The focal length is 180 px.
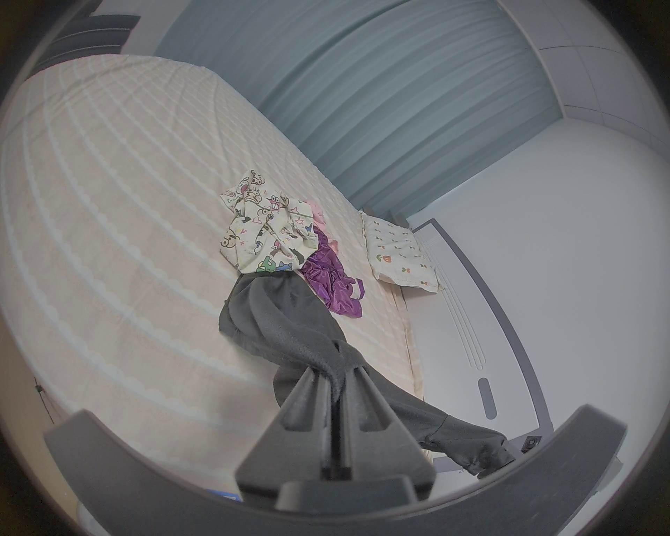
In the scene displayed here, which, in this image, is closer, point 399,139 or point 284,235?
point 284,235

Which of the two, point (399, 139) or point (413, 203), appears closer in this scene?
point (399, 139)

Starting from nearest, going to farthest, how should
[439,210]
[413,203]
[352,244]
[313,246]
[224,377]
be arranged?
[224,377] < [313,246] < [352,244] < [439,210] < [413,203]

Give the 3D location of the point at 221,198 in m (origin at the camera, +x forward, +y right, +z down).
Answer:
(0.375, -0.272, -0.167)

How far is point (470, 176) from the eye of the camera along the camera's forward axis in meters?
1.312

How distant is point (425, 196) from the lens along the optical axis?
1.534m

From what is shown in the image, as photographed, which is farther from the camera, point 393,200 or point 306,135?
point 393,200

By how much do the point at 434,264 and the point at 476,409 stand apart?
78.8 cm

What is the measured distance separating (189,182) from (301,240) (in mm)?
304

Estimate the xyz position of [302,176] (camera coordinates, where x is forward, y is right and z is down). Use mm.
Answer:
(849, -163, -464)

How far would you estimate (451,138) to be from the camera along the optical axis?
3.783 ft

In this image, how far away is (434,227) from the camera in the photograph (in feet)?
4.039

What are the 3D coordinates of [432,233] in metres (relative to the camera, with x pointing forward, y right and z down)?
(1.199, 0.705, -0.245)

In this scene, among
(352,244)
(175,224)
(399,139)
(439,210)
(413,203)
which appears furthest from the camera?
(413,203)

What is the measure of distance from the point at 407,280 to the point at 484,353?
478 mm

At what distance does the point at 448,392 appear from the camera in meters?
0.539

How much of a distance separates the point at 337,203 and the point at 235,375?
101.4 cm

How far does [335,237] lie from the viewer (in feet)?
2.514

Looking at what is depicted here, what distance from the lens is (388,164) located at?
137.7 cm

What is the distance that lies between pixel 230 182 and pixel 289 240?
0.820 ft

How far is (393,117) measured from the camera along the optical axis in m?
1.127

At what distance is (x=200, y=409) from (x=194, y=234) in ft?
0.952

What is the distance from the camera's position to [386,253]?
36.92 inches
